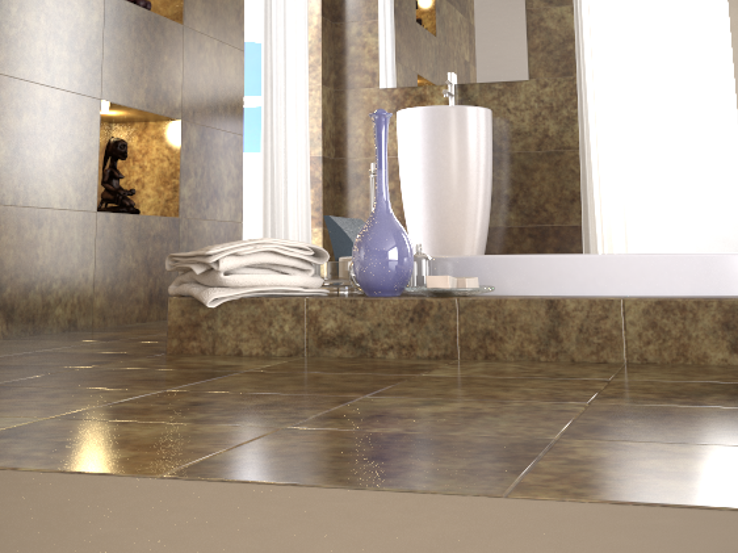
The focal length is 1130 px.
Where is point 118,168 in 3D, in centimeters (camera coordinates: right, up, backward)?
(-93, 39, -424)

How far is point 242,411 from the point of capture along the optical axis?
1.63 m

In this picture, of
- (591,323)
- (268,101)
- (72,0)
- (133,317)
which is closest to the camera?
(591,323)

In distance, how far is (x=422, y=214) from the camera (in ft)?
17.5

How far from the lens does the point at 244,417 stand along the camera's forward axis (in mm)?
1578

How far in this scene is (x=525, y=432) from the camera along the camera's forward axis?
1.43 m

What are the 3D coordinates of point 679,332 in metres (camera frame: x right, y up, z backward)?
(0.60, -0.10, -2.31)

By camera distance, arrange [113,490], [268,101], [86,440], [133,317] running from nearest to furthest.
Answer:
[113,490], [86,440], [133,317], [268,101]

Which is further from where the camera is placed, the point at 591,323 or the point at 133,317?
the point at 133,317

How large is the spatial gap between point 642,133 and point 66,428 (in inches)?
171

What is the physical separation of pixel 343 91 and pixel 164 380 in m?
3.97

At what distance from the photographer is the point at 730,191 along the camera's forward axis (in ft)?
25.6

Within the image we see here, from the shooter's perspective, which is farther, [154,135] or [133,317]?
[154,135]

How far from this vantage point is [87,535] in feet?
3.05

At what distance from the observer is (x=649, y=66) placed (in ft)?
17.8

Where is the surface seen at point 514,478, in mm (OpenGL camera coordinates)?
(135, -182, -1139)

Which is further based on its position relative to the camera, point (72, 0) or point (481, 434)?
point (72, 0)

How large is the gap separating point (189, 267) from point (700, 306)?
3.56 feet

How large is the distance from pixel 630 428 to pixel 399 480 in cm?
43

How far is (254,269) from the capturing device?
2.62 metres

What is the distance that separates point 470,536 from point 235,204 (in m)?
3.82

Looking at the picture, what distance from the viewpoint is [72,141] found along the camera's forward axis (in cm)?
346

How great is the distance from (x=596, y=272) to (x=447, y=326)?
34 cm
